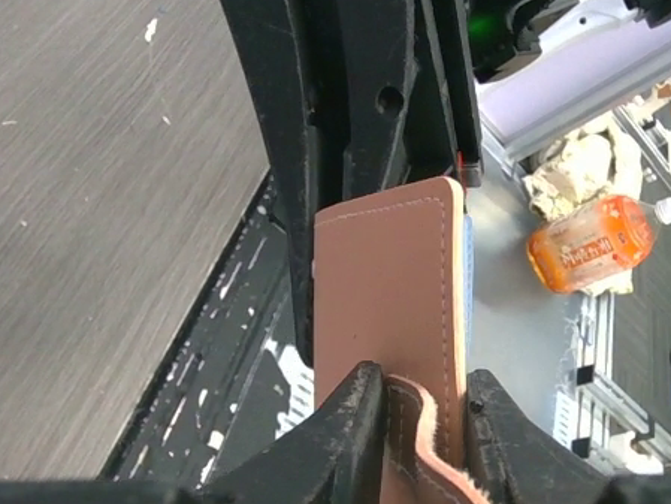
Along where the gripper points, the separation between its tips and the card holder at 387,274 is 1.2 cm.
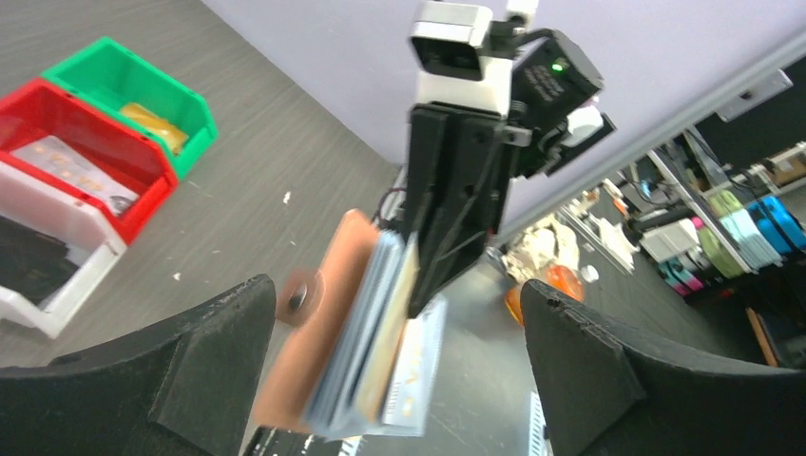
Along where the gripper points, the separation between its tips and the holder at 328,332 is 0.5 cm.
